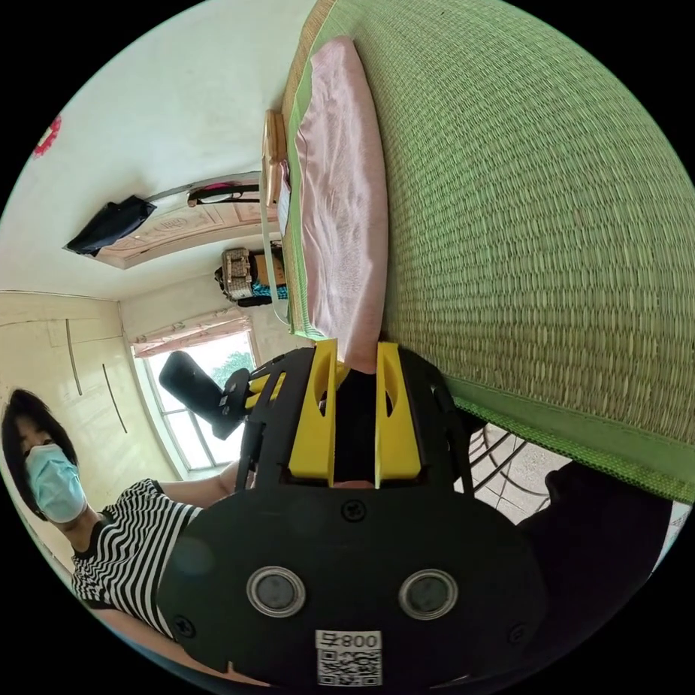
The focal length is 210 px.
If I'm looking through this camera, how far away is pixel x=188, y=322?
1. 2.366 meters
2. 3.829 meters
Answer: 1
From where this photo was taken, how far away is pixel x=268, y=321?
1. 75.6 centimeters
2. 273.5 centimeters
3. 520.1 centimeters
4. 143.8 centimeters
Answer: 2
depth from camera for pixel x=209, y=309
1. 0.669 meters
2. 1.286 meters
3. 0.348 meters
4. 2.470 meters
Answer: 4
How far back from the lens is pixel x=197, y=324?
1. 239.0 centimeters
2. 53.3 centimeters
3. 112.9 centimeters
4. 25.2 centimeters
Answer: 1
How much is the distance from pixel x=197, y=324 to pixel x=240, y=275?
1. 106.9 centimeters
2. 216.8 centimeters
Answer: 1
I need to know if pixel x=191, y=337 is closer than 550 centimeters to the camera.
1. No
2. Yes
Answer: 2
